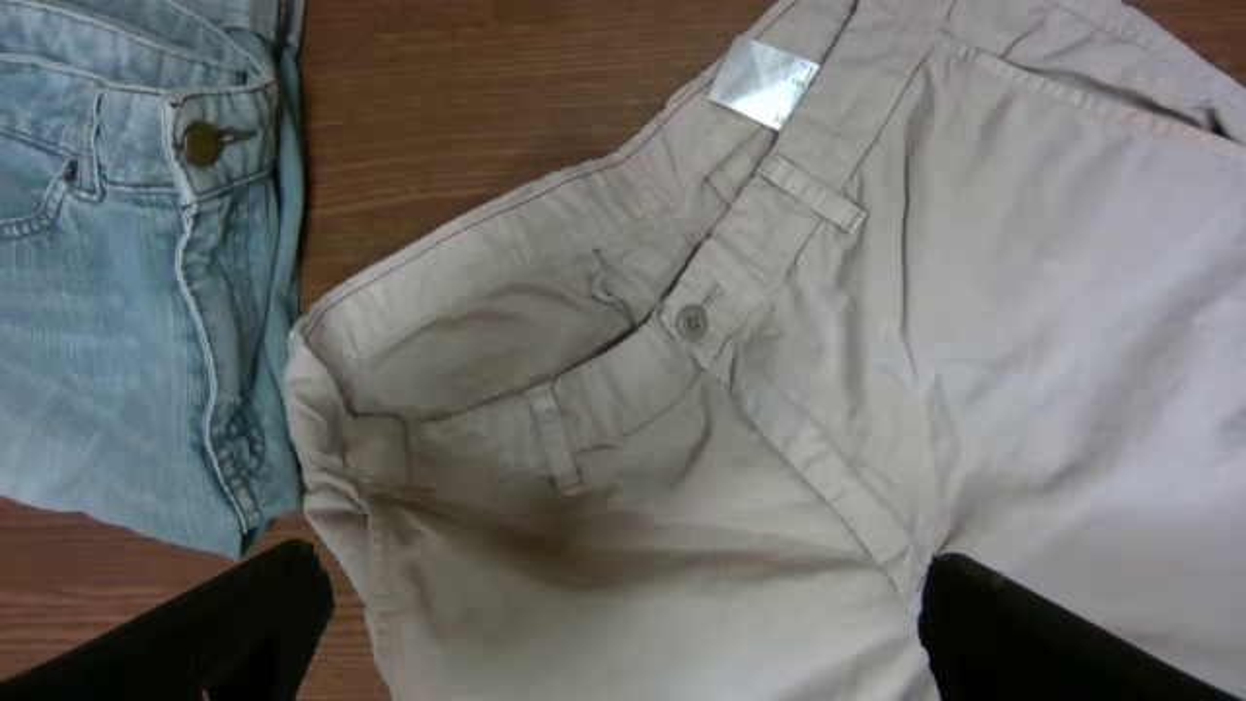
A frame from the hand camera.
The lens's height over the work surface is 32 centimetres.
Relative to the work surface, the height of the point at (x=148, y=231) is 7 centimetres.
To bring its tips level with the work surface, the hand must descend 23 centimetres.
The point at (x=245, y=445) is 5 centimetres above the work surface.
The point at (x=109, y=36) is 6 centimetres above the work surface.
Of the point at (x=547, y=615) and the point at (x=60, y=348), the point at (x=547, y=615) is lower.
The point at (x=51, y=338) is 4 centimetres above the work surface.
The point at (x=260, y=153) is 5 centimetres above the work surface.
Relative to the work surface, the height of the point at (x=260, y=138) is 5 centimetres.
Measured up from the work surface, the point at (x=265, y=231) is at 4 centimetres.
